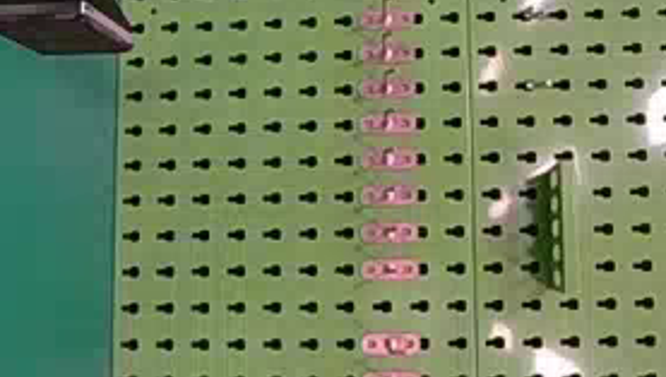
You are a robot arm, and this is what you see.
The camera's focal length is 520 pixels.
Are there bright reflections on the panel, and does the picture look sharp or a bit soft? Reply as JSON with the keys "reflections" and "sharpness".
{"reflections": true, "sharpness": "a bit soft"}
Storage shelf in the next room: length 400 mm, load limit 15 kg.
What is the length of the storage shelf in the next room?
400 mm
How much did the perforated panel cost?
The photo can't show what the panel cost.
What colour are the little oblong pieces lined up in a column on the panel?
Pink.
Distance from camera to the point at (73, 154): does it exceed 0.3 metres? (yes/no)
yes
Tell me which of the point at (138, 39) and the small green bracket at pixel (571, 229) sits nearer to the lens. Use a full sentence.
Between the point at (138, 39) and the small green bracket at pixel (571, 229), the one closer to the camera is the small green bracket at pixel (571, 229).
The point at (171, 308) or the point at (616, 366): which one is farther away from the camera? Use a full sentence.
Ranking the point at (171, 308) and the point at (616, 366) by depth, the farther comes out as the point at (171, 308).
